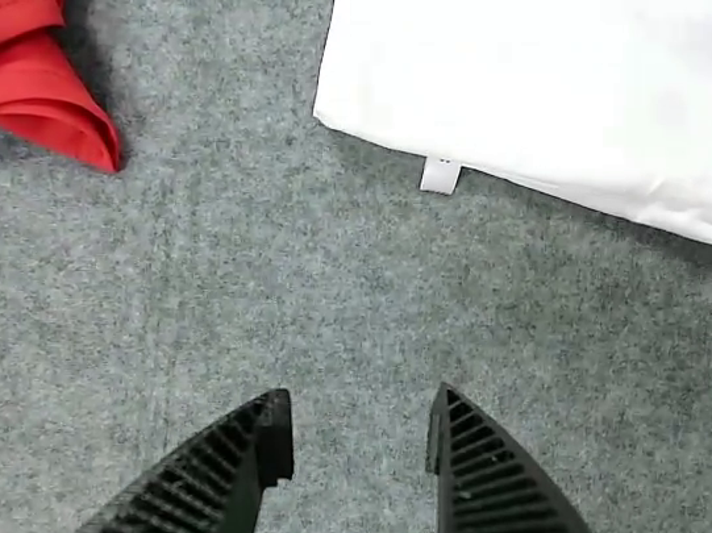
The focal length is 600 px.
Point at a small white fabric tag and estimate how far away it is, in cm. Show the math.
Position in the image: (441, 174)
Endpoints: (423, 173), (457, 179)
Size in pixels = sqrt((457 - 423)^2 + (179 - 173)^2) = 35 px
Physical size ≈ 1.4 cm
Distance = focal length * physical size / size in pixels = 600 * 1.4 / 35 = 24.0 cm
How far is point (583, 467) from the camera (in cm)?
24.6
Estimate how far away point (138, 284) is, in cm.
25.9
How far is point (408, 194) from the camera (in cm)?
25.6
